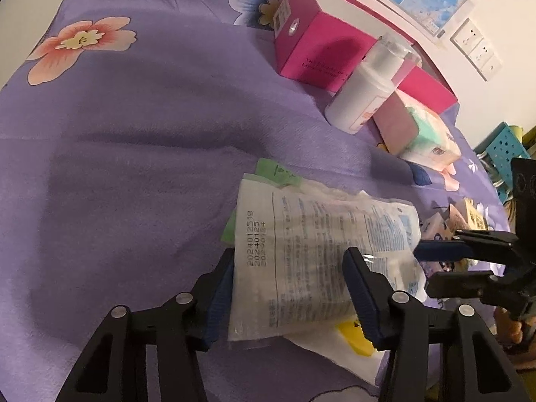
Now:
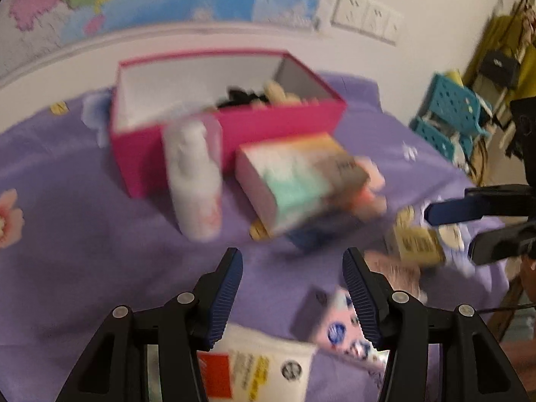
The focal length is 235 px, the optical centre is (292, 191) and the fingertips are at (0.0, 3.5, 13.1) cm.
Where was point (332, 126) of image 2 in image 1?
[440, 111]
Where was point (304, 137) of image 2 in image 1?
[424, 106]
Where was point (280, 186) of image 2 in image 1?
[421, 121]
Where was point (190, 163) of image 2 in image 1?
[391, 64]
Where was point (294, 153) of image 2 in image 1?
[424, 110]
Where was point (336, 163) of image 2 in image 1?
[446, 133]
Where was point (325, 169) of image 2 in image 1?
[441, 132]
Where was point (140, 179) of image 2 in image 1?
[305, 60]
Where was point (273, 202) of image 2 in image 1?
[416, 128]
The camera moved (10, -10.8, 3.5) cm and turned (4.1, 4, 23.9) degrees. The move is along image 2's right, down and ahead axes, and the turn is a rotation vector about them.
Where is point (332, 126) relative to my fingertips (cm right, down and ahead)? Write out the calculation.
Same point in image 1: (440, 111)
Lens distortion: too large to triangulate
Estimated depth ≈ 31.6 cm
Right of the camera ≈ 5.5 cm
Down from the camera ≈ -9.1 cm
Offset = (right, down, depth) − fingertips = (5.5, -9.1, 31.6) − (0.0, 3.5, 13.1) = (5.5, -12.6, 18.5) cm
Would closing now pinch that exact spot? no
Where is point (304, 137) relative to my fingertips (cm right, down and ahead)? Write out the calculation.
Same point in image 1: (424, 106)
Lens distortion: too large to triangulate
Estimated depth ≈ 29.3 cm
Right of the camera ≈ 1.5 cm
Down from the camera ≈ -6.9 cm
Offset = (right, down, depth) − fingertips = (1.5, -6.9, 29.3) − (0.0, 3.5, 13.1) = (1.5, -10.4, 16.2) cm
Would closing now pinch that exact spot? no
